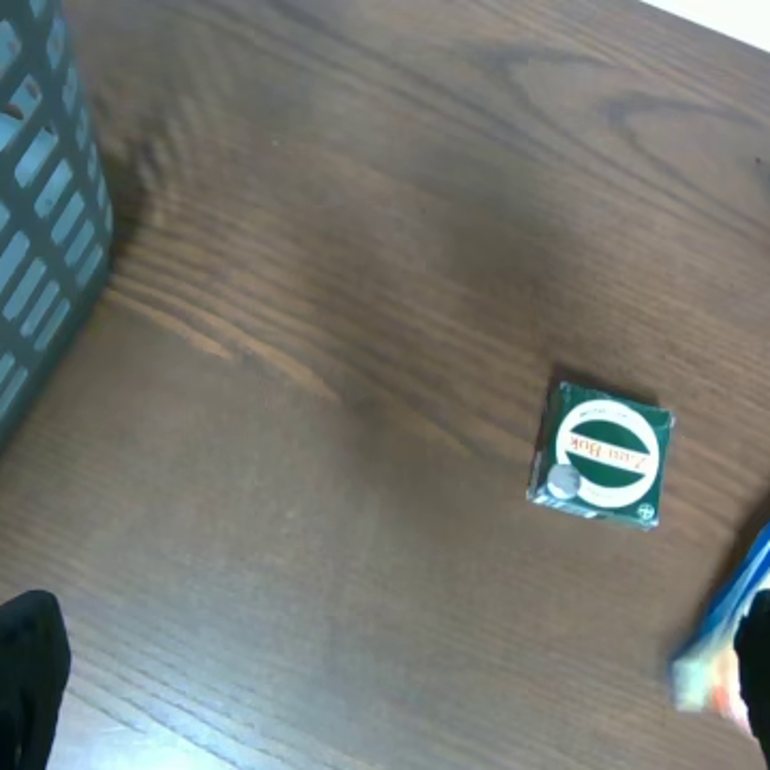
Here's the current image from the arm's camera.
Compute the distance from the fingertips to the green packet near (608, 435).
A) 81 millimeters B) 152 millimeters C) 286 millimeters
C
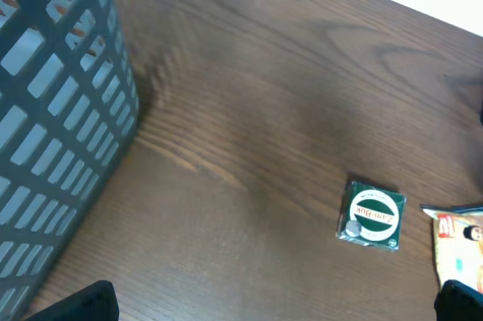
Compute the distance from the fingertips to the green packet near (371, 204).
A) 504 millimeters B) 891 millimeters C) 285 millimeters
C
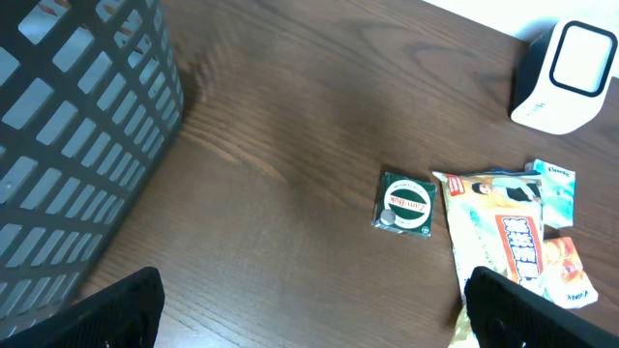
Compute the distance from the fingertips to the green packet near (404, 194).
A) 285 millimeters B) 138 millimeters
A
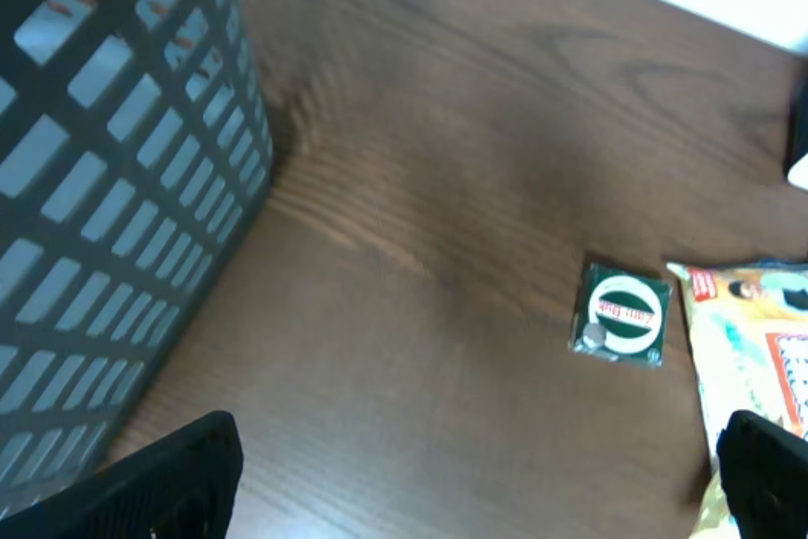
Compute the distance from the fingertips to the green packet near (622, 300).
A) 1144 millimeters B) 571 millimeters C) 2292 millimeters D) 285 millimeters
D
